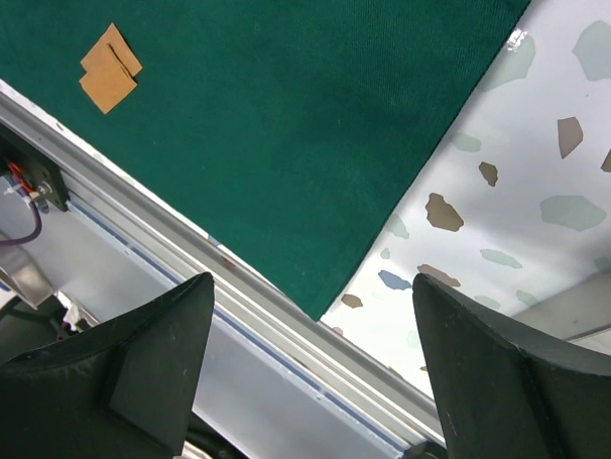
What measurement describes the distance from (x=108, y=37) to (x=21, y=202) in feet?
1.38

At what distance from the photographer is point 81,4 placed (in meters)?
0.21

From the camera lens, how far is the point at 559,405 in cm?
5.9

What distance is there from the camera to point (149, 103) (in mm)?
233

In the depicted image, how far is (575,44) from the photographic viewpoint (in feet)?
0.35

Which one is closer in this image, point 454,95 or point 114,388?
point 114,388

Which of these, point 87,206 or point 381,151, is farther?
point 87,206

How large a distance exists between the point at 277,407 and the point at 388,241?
332 millimetres

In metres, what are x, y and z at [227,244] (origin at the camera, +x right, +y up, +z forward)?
(-0.055, -0.011, 0.283)

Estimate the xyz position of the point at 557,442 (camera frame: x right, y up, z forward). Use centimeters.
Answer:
(4.1, -3.5, 6.2)

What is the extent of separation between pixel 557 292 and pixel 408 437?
0.696 feet

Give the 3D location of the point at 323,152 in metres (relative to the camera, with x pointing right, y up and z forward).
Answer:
(0.008, 0.034, 0.179)

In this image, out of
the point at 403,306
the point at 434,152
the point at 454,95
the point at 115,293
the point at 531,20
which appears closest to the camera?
the point at 531,20

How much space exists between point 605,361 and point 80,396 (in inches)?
3.52

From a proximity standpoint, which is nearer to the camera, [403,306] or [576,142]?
[576,142]

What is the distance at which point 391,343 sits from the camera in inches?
9.82

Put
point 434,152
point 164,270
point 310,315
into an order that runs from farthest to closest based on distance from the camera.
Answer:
point 164,270, point 310,315, point 434,152

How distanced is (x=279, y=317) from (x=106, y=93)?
199 mm

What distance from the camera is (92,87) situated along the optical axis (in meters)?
0.26

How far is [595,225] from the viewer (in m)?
0.13

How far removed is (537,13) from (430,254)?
106 mm

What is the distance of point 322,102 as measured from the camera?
0.16 meters

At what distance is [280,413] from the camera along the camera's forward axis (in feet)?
1.51
